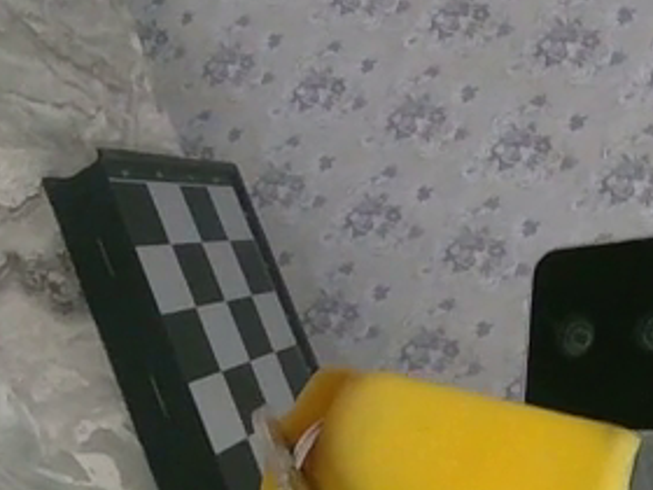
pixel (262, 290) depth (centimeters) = 62.5
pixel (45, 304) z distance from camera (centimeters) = 47.6
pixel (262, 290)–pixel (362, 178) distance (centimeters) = 16.7
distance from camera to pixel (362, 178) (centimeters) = 74.8
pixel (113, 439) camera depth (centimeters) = 47.9
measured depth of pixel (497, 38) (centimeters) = 71.3
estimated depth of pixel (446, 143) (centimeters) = 72.6
